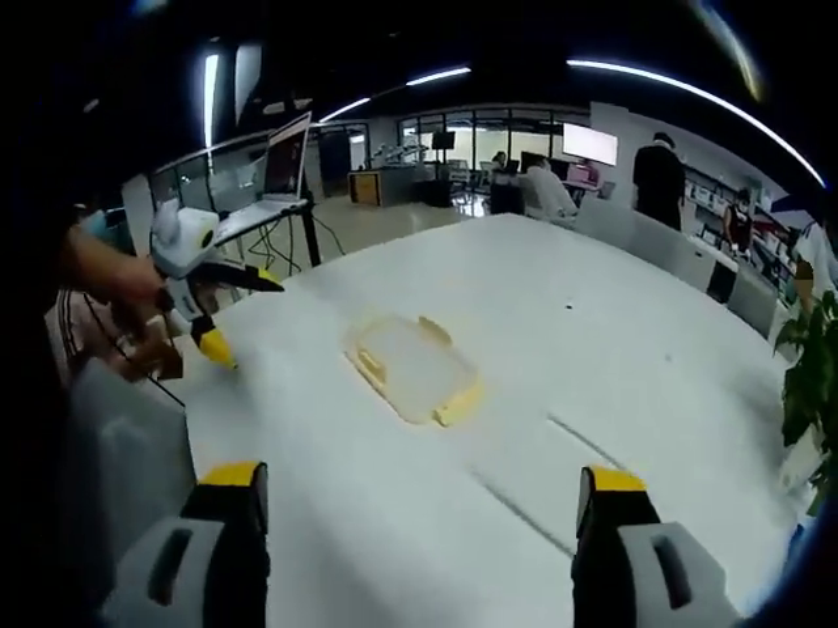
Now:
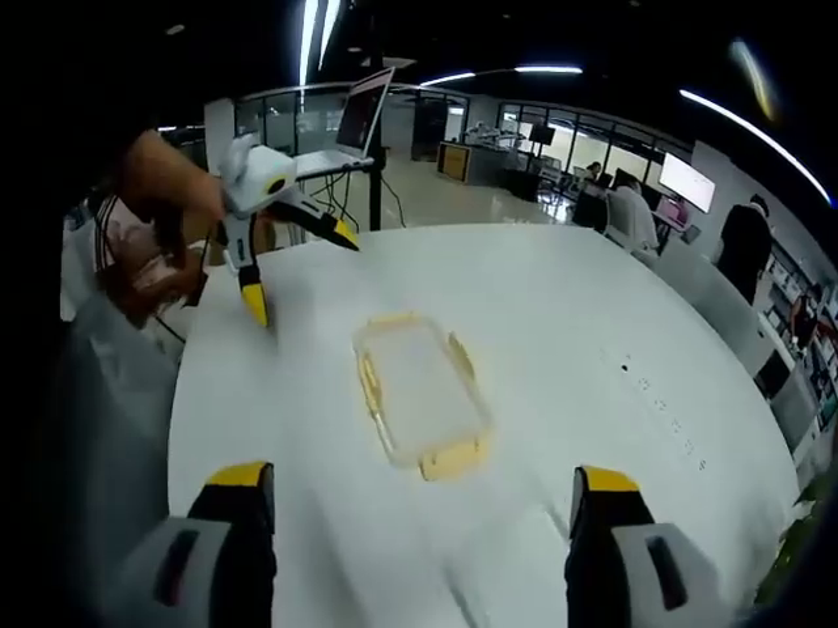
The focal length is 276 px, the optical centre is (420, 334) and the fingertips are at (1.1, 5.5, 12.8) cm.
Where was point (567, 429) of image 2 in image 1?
[543, 361]
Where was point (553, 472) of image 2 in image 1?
[548, 394]
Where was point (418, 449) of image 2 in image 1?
[426, 407]
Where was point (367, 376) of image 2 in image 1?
[366, 363]
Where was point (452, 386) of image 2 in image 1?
[436, 354]
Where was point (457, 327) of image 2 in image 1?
[424, 312]
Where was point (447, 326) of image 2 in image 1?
[413, 315]
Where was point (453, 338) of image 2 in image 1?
[424, 319]
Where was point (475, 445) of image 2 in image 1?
[472, 390]
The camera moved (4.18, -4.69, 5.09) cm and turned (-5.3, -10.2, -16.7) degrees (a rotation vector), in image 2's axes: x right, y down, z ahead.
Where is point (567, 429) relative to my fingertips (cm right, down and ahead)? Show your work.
In image 1: (543, 361)
Lens distortion: too large to triangulate
Depth by eye ≈ 25.4 cm
Right of the camera ≈ 15.8 cm
Down from the camera ≈ 10.2 cm
Offset = (right, down, depth) - fingertips = (15.8, 10.2, 25.4) - (1.1, 5.5, 12.8) = (14.7, 4.7, 12.6) cm
If I closed now, would that point be between the fingertips? no
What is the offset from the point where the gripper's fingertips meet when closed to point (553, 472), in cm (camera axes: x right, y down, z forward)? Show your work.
In image 1: (548, 394)
Lens distortion: too large to triangulate
Depth by eye ≈ 21.8 cm
Right of the camera ≈ 12.7 cm
Down from the camera ≈ 13.2 cm
Offset = (right, down, depth) - fingertips = (12.7, 13.2, 21.8) - (1.1, 5.5, 12.8) = (11.6, 7.7, 9.0) cm
If I closed now, would that point be between the fingertips? no
